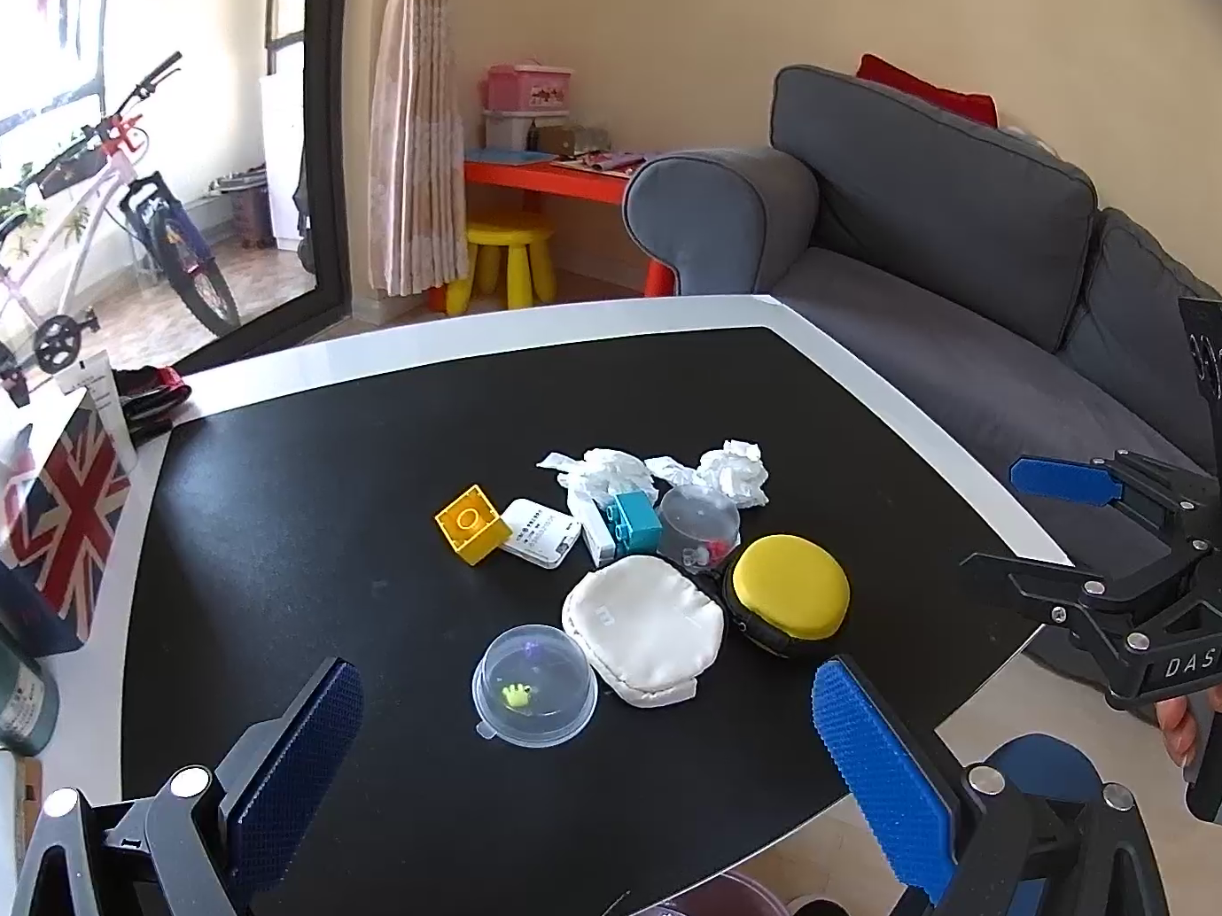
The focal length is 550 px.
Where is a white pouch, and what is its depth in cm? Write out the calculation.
Pixel: (649, 632)
Opposite edges: (585, 577), (697, 675)
Span in pixels = sqrt((697 - 585)^2 + (675 - 577)^2) = 149 px
Actual span ≈ 7.8 cm
Depth = focal length * actual span / span in pixels = 550 * 7.8 / 149 = 28.8 cm
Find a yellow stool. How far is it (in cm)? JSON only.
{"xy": [521, 231], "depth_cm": 133.6}
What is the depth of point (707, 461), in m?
0.356
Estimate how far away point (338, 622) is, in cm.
27.4
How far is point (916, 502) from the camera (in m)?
0.395
